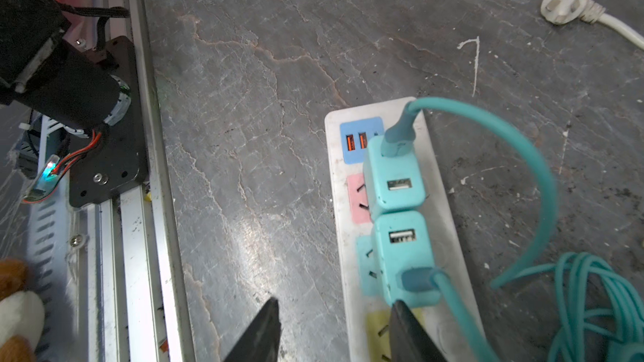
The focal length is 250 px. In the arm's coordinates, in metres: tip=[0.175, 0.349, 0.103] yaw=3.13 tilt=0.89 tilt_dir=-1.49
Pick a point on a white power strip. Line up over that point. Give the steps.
White power strip: at (366, 309)
Where the gripper would land: (346, 298)
Gap right in the image ≈ 0.014 m
Gap up in the image ≈ -0.007 m
Image right, in the arm's axes = (cos(yaw), sin(yaw)) = (cos(3.13), sin(3.13)) = (-1.000, 0.012)
Image up, in the arm's axes = (-sin(yaw), cos(yaw)) = (-0.012, -1.000)
Move = gap right × image right + gap up × image up = 0.014 × (-1.000, 0.012) + (-0.007) × (-0.012, -1.000) = (-0.014, 0.007) m
New position = tip + move = (0.175, 0.349) + (-0.014, 0.007) = (0.161, 0.356) m
Length of the move = √((-0.014)² + 0.007²) = 0.016 m
Lined up to begin with (within 0.02 m)? 0.016 < 0.02, so yes
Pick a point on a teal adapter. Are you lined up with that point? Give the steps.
Teal adapter: at (400, 232)
Where the gripper would land: (346, 298)
Gap right in the image ≈ 0.034 m
Gap up in the image ≈ 0.031 m
Image right, in the arm's axes = (cos(yaw), sin(yaw)) = (cos(3.13), sin(3.13)) = (-1.000, 0.012)
Image up, in the arm's axes = (-sin(yaw), cos(yaw)) = (-0.012, -1.000)
Move = gap right × image right + gap up × image up = 0.034 × (-1.000, 0.012) + 0.031 × (-0.012, -1.000) = (-0.034, -0.031) m
New position = tip + move = (0.175, 0.349) + (-0.034, -0.031) = (0.141, 0.318) m
Length of the move = √((-0.034)² + (-0.031)²) = 0.046 m
Lined up (within 0.02 m)? 0.046 ≥ 0.02, so no
